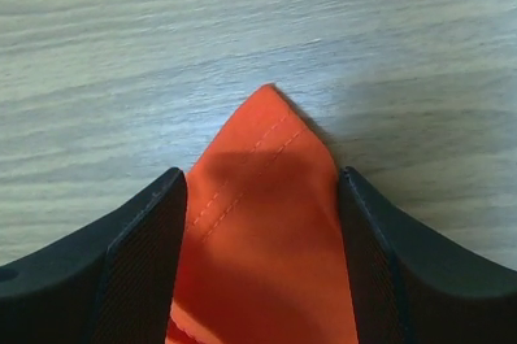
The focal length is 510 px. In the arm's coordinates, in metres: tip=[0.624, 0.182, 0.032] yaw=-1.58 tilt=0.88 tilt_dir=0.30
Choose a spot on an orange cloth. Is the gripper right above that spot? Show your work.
Orange cloth: at (260, 334)
Spot straight below the gripper: (268, 176)
Offset right in the picture ≈ -0.004 m
Offset up in the picture ≈ -0.051 m
Picture right, in the arm's axes = (cos(yaw), sin(yaw)) = (cos(-1.58), sin(-1.58)) = (-0.009, -1.000)
Picture up, in the arm's axes = (-sin(yaw), cos(yaw)) = (1.000, -0.009)
Move = offset right * picture right + offset up * picture up = -0.004 * (-0.009, -1.000) + (-0.051) * (1.000, -0.009) = (-0.051, 0.004) m
Goal = tip + move = (0.624, 0.182) + (-0.051, 0.004) = (0.573, 0.186) m
Distance to move = sqrt((-0.051)^2 + 0.004^2) = 0.051 m
Lined up (within 0.02 m)? 0.051 >= 0.02, so no
